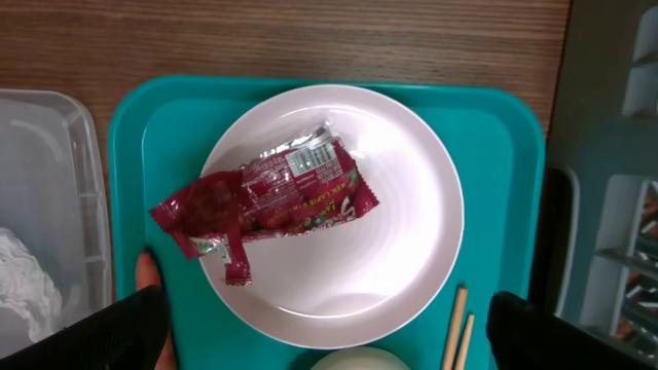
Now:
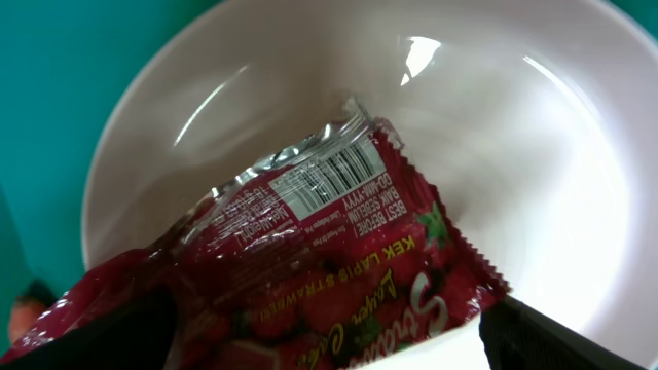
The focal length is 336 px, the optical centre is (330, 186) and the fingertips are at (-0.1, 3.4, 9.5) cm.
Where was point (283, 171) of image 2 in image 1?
[292, 150]
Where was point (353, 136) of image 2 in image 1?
[324, 141]
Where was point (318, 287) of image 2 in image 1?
[298, 207]
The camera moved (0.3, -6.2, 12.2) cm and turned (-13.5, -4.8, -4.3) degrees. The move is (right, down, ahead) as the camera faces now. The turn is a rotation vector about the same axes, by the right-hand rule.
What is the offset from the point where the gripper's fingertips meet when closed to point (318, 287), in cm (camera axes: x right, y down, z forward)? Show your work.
Match in image 1: (298, 207)
Lens distortion: small
With the camera's turn undone = (298, 207) rotated by (13.5, 4.8, 4.3) degrees = (328, 126)
Disparity in y = 126 - 287 = -161 px
Pixels from centre = 126 - 186 = -60 px
Depth = (focal length · move down - pixels from centre · move ahead) / disparity = (336 · (-6.2) - (-60) · 12.2) / (-161) = (-2083.2 - (-732)) / (-161) = -1351.2 / (-161) = 8.4 cm
Right of the camera = (x - centre x) · depth / focal length = (318 - 330) · 8.4 / 336 = -0.3 cm
Down from the camera = (y - centre y) · depth / focal length = (287 - 186) · 8.4 / 336 = 2.5 cm
Offset = (right, down, depth) - fingertips = (-0.3, 2.5, 8.4) - (-0.1, 3.4, 9.5) = (-0.2, -0.9, -1.1) cm
Between the fingers? maybe
